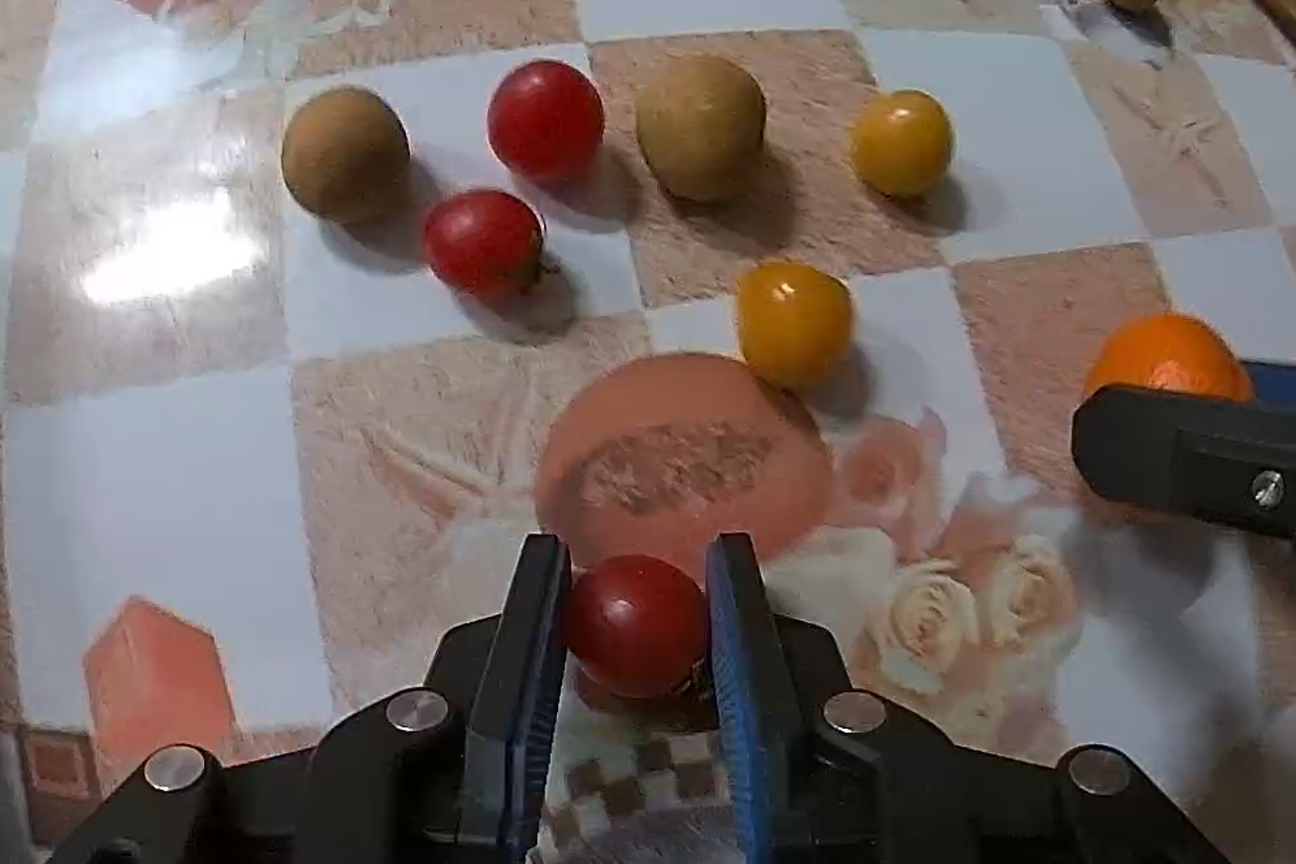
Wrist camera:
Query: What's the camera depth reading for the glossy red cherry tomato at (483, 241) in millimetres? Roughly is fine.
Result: ~131 mm.
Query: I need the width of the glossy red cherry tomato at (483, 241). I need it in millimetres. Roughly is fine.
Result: ~20 mm.
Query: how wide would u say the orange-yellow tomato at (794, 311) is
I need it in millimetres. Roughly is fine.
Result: ~20 mm.
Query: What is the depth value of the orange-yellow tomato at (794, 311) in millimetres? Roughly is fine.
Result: ~132 mm.
